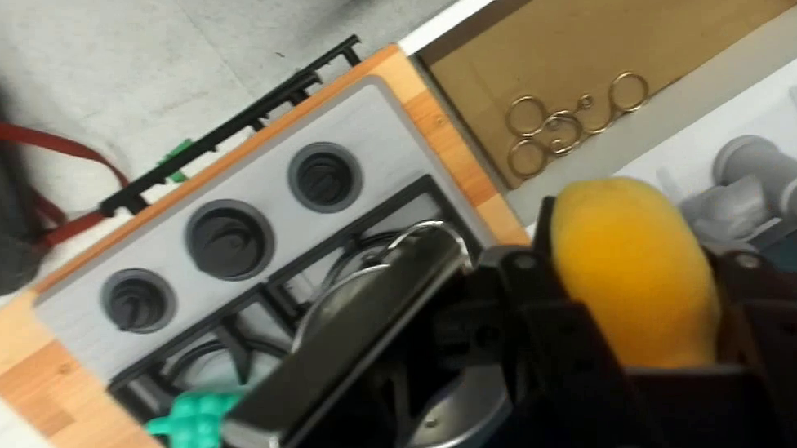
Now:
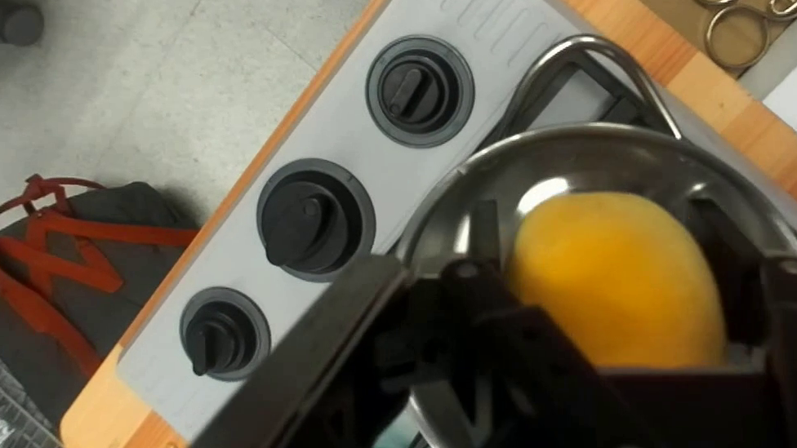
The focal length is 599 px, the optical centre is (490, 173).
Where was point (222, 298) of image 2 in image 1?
[144, 277]
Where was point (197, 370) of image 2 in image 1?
[116, 325]
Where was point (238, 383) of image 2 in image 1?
[141, 335]
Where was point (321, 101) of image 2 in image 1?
[254, 166]
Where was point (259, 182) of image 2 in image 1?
[192, 206]
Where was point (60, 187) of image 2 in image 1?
out of view
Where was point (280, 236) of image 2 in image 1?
[206, 250]
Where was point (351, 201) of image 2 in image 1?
[261, 235]
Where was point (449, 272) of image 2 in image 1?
on the gripper
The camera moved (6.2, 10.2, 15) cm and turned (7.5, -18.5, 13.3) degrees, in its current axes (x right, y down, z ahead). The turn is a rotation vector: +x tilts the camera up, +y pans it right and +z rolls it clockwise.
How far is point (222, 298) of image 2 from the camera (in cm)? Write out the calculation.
In image 1: (144, 277)
Lens distortion: small
With the camera's turn undone = (144, 277) rotated by (-7.5, 18.5, -13.3) degrees = (397, 394)
Parallax in x = 397 − 222 = 175 px
Pixels from centre = 397 − 490 = -93 px
Depth = (focal length × move right − pixels from centre × move ahead) ÷ parallax = (599 × 6.2 − (-93) × 15) ÷ 175 = (3713.8 − (-1395)) ÷ 175 = 5108.8 ÷ 175 = 29.2 cm
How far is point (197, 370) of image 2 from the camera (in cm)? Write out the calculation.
In image 1: (116, 325)
Lens distortion: small
With the camera's turn undone = (116, 325) rotated by (-7.5, 18.5, -13.3) degrees = (382, 443)
Parallax in x = 382 − 197 = 185 px
Pixels from centre = 382 − 490 = -108 px
Depth = (focal length × move right − pixels from centre × move ahead) ÷ parallax = (599 × 6.2 − (-108) × 15) ÷ 185 = (3713.8 − (-1620)) ÷ 185 = 5333.8 ÷ 185 = 28.8 cm
